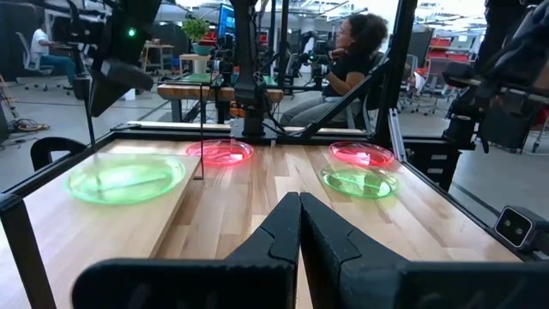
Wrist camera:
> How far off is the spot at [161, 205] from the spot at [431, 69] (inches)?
Close to 227.4 inches.
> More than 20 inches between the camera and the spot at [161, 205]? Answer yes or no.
no
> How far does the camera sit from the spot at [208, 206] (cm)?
Approximately 46.1 centimeters.
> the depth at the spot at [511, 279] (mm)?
35 millimeters, roughly.
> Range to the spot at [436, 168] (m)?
0.809 meters or so.
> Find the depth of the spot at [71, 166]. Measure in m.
0.551 meters.
